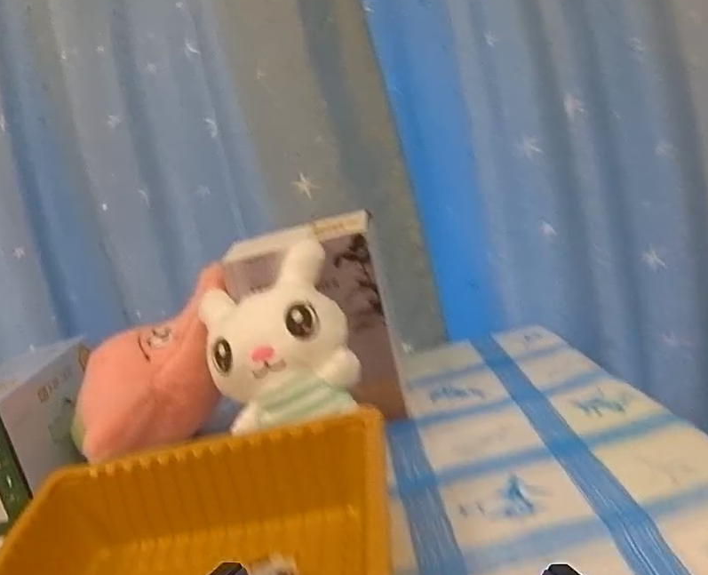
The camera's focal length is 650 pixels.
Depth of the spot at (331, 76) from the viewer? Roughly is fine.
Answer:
about 29 inches
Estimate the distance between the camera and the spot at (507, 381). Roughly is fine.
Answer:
about 25 inches
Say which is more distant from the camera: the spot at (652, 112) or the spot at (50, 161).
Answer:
the spot at (50, 161)
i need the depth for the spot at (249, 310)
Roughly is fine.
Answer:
about 21 inches
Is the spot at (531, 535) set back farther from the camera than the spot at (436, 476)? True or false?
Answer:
false
